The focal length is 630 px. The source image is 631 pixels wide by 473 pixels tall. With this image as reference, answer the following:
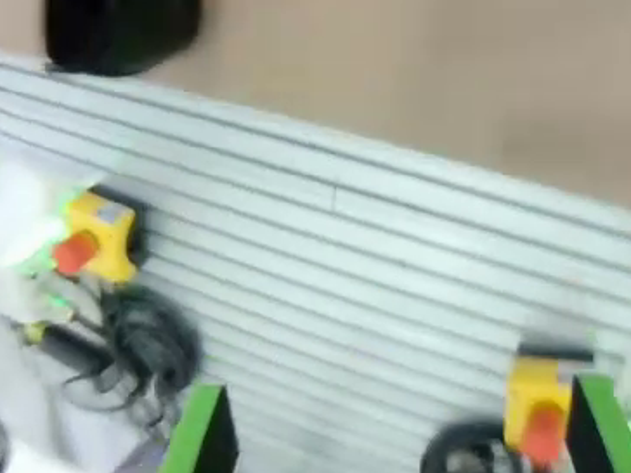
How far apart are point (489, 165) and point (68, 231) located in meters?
0.49

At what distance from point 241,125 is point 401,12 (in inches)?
10.64

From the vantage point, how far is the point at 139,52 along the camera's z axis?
0.34m

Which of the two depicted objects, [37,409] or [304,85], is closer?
[304,85]

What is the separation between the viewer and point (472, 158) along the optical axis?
34.9 centimetres

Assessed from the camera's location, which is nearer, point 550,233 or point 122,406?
point 550,233

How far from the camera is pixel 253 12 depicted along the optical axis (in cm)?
36.3

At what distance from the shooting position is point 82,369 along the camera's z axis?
823 millimetres

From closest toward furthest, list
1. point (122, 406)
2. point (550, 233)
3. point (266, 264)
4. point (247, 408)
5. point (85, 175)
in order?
1. point (550, 233)
2. point (266, 264)
3. point (85, 175)
4. point (247, 408)
5. point (122, 406)

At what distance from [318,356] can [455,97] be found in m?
0.40

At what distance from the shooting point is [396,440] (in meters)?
0.69

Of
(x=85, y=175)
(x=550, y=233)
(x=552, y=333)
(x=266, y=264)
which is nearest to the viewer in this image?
(x=550, y=233)

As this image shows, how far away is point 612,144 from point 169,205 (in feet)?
1.54

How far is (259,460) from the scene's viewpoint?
0.81 metres

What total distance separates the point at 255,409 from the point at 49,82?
0.46m

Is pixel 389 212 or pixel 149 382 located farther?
pixel 149 382

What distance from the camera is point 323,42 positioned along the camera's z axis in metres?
0.35

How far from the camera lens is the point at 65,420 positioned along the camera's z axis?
959 mm

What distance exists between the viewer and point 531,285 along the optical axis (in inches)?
20.43

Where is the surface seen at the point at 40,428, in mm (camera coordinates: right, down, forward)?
(-462, 318, 953)

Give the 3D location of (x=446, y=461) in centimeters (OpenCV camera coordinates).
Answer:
(13.2, 23.7, 62.3)

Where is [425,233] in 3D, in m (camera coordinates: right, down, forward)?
(0.095, -0.003, 0.542)

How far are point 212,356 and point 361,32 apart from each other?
50.4 cm
